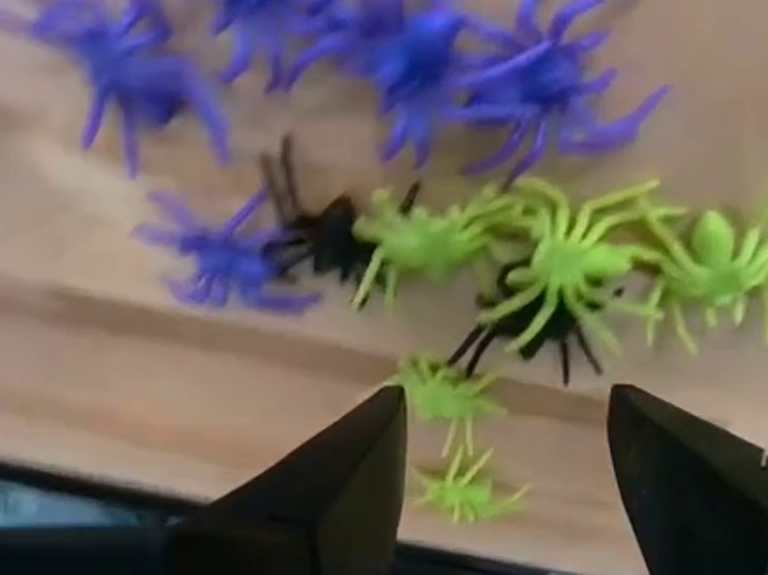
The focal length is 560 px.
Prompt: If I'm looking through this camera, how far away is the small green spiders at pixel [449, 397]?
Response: ~124 millimeters

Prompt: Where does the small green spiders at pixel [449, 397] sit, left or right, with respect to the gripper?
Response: Left

